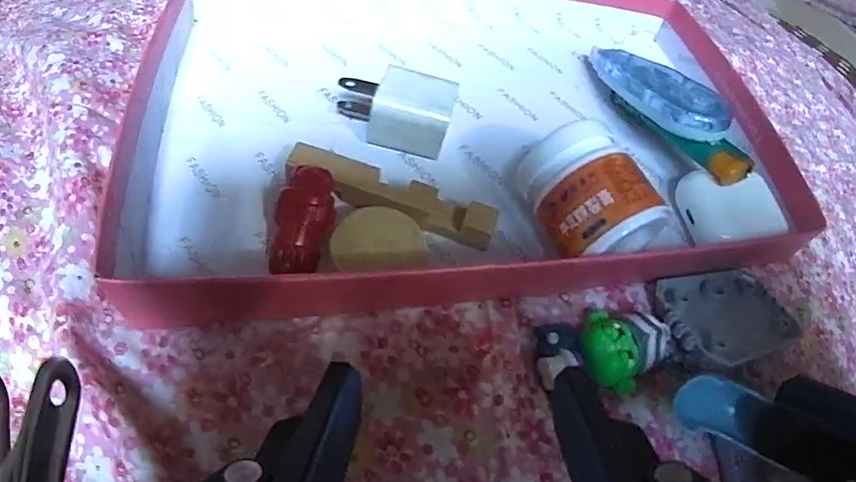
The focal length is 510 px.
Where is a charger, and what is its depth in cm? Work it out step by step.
Pixel: (409, 108)
Edge pixels: (383, 148), (404, 68)
Size in the image = √((404 − 383)² + (148 − 68)²) = 83 px
True size ≈ 3.1 cm
Distance from the camera = focal length × true size / size in the image = 510 × 3.1 / 83 = 19.0 cm
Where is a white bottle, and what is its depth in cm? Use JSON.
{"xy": [591, 199], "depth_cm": 15.5}
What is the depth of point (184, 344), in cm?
14.0
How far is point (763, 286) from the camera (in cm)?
19.9
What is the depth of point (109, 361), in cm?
12.5
